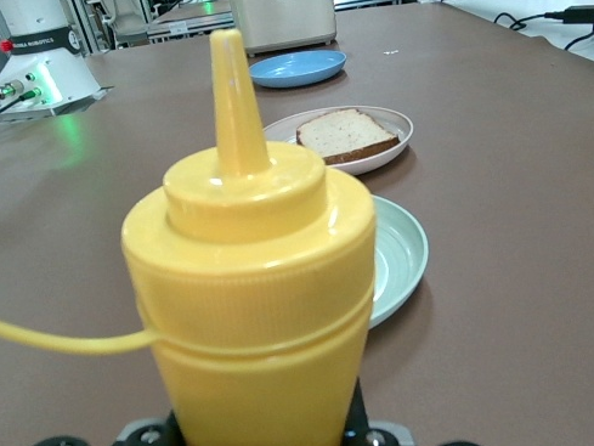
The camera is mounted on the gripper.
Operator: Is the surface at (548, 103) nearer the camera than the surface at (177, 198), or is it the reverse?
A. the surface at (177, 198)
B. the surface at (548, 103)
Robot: A
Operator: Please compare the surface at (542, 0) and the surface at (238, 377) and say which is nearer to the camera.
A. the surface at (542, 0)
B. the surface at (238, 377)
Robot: B
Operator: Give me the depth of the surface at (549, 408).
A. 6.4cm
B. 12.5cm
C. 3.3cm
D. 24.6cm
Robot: D
